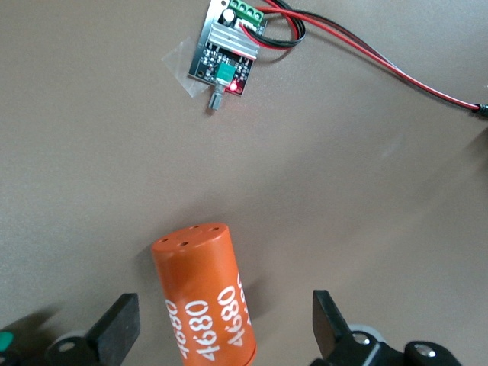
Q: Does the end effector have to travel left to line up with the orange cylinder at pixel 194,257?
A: yes
